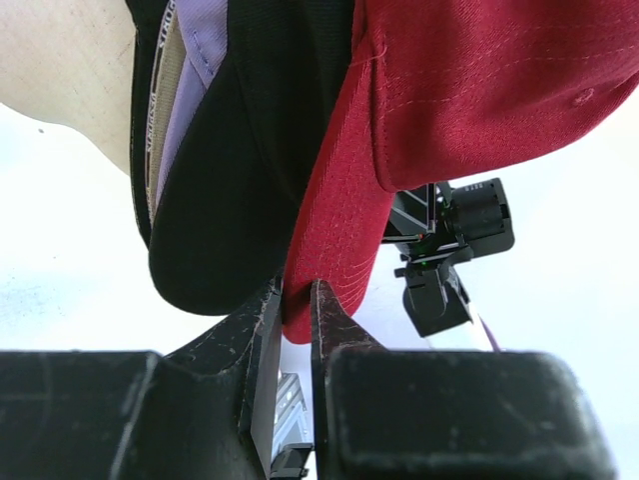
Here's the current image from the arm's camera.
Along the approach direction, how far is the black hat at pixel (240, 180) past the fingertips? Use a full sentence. Along the tool axis, the black hat at pixel (240, 180) sits beyond the tool tip by 2.6 cm.
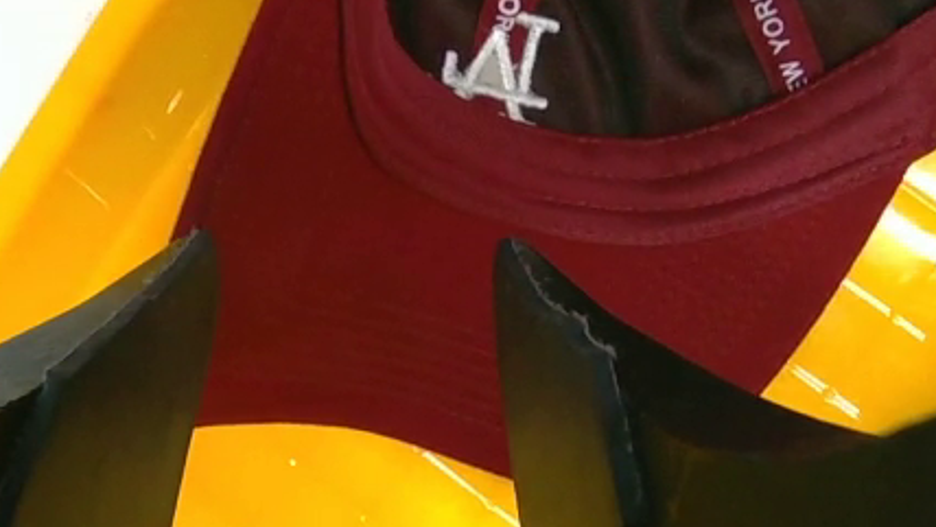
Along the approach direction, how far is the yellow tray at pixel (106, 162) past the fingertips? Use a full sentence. Along the tool axis, the yellow tray at pixel (106, 162) sits beyond the tool tip by 5.6 cm.
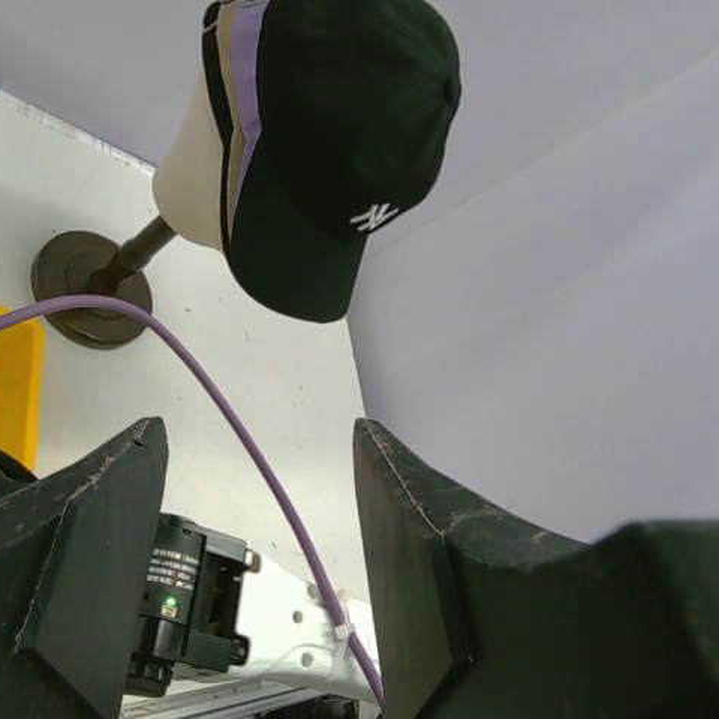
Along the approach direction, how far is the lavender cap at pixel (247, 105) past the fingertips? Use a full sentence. Along the tool axis, the lavender cap at pixel (247, 105) sits beyond the tool tip by 33.5 cm.
